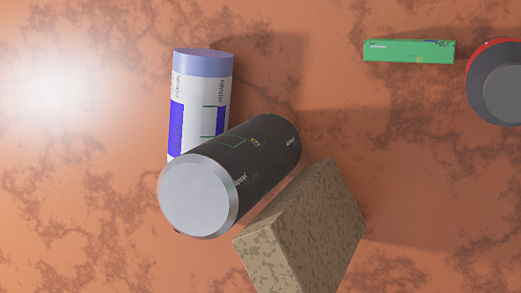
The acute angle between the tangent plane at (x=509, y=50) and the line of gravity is 28 deg.
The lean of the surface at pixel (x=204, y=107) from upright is 55 deg.
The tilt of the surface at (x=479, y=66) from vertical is 28 deg.
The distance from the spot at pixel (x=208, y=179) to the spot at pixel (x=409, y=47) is 0.16 m.
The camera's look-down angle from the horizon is 64 deg.
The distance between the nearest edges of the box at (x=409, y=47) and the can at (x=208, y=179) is 0.08 m.
